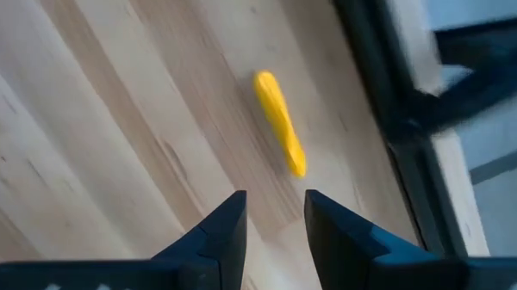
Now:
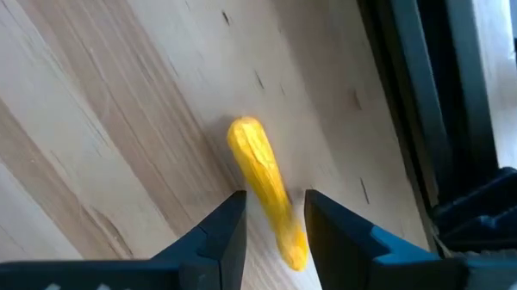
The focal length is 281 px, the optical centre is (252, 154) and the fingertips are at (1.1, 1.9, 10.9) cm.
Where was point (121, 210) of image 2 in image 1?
[180, 140]
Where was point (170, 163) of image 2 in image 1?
[215, 105]
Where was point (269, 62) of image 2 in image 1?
[278, 35]
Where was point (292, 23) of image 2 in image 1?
[292, 12]
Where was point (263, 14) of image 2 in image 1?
[275, 7]
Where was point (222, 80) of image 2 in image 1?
[249, 48]
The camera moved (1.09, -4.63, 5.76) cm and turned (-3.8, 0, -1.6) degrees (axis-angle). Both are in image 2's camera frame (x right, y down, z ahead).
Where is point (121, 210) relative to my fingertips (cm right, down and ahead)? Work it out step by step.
Match in image 1: (180, 140)
Lens distortion: small
With the camera's turn undone = (180, 140) rotated by (3.8, 0, 1.6) degrees = (180, 119)
Parallax in y = 119 - 210 = -91 px
Pixels from centre = 119 - 154 = -35 px
Depth = (focal length · move down - pixels from centre · move ahead) / parallax = (281 · (-4.63) - (-35) · 5.76) / (-91) = (-1301.03 - (-201.6)) / (-91) = -1099.43 / (-91) = 12.1 cm
Right of the camera = (x - centre x) · depth / focal length = (121 - 252) · 12.1 / 281 = -5.6 cm
Down from the camera = (y - centre y) · depth / focal length = (210 - 154) · 12.1 / 281 = 2.4 cm
From the fingertips = (right, down, depth) - fingertips = (-5.6, 2.4, 12.1) - (1.1, 1.9, 10.9) = (-6.7, 0.5, 1.2) cm
Between the fingers? no
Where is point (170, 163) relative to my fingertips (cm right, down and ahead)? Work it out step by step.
Match in image 1: (215, 105)
Lens distortion: small
With the camera's turn undone = (215, 105) rotated by (3.8, 0, 1.6) degrees = (216, 85)
Parallax in y = 85 - 163 = -78 px
Pixels from centre = 85 - 154 = -69 px
Depth = (focal length · move down - pixels from centre · move ahead) / parallax = (281 · (-4.63) - (-69) · 5.76) / (-78) = (-1301.03 - (-397.44)) / (-78) = -903.59 / (-78) = 11.6 cm
Right of the camera = (x - centre x) · depth / focal length = (170 - 252) · 11.6 / 281 = -3.4 cm
Down from the camera = (y - centre y) · depth / focal length = (163 - 154) · 11.6 / 281 = 0.4 cm
From the fingertips = (right, down, depth) - fingertips = (-3.4, 0.4, 11.6) - (1.1, 1.9, 10.9) = (-4.5, -1.5, 0.7) cm
Between the fingers? maybe
